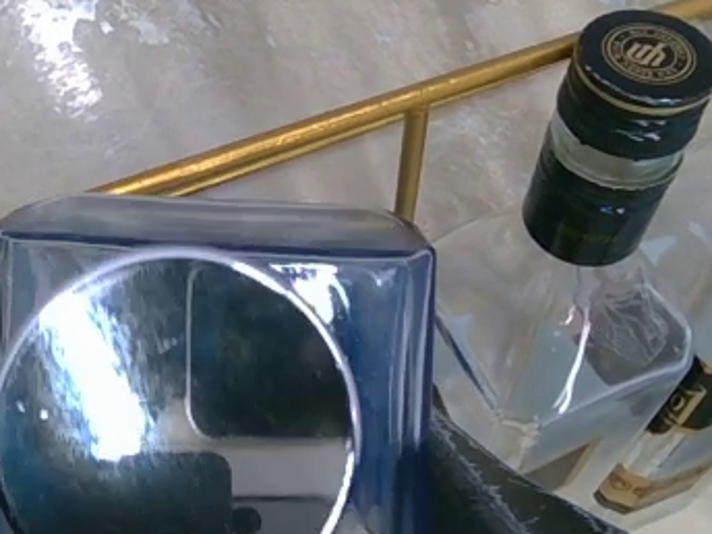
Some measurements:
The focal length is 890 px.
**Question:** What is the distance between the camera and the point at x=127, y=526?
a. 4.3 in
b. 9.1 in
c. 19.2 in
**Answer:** a

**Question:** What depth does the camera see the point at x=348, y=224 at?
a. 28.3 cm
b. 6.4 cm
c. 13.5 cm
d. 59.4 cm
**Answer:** c

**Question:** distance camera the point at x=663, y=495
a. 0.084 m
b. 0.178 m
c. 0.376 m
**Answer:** c

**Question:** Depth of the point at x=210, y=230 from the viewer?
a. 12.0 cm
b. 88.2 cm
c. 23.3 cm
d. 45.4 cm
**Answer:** a

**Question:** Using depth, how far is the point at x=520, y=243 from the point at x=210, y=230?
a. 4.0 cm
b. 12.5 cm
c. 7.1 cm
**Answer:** b

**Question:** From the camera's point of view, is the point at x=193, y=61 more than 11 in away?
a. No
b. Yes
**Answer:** b

